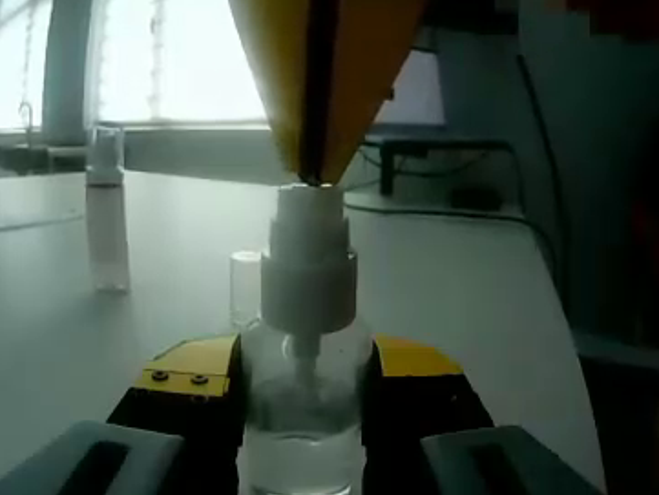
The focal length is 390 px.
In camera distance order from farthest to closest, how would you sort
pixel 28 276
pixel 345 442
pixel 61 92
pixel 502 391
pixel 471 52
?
pixel 61 92, pixel 471 52, pixel 28 276, pixel 502 391, pixel 345 442

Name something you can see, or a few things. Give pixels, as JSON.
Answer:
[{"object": "white cap", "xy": [245, 289]}]

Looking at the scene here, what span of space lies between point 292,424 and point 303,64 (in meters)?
0.086

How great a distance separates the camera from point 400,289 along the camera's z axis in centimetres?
30.9

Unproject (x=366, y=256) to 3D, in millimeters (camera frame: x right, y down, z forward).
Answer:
(37, 10, 397)

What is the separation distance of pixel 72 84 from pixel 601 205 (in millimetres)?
2741

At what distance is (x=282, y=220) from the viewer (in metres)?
0.085

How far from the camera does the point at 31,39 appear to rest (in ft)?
7.000

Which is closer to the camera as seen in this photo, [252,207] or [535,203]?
[252,207]

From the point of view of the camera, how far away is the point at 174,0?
1.502 m

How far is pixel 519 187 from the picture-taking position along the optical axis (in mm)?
1038

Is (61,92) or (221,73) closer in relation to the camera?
(221,73)

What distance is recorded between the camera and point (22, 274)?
257mm

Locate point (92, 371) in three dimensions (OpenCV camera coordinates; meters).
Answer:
(-0.115, 0.069, 0.164)

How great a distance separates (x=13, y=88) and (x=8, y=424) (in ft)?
12.070

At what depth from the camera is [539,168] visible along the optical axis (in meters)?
0.997

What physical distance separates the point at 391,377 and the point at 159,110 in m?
1.910

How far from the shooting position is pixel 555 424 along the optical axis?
0.443 feet
